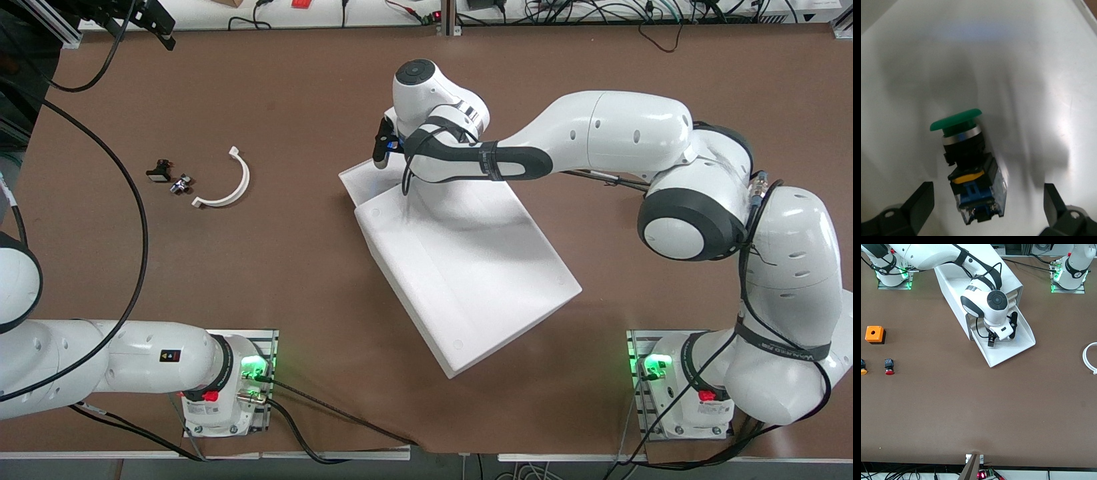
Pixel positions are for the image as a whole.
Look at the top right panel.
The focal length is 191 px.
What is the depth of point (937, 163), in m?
0.171
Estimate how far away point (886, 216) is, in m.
0.102
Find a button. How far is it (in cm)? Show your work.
Pixel: (967, 162)
Edges: (954, 115), (989, 219)
Apparent span = √((989 − 954)² + (219 − 115)²) = 110 px
Actual span ≈ 7.9 cm
Depth = focal length × actual span ÷ apparent span = 191 × 7.9 ÷ 110 = 13.7 cm
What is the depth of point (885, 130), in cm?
17.1
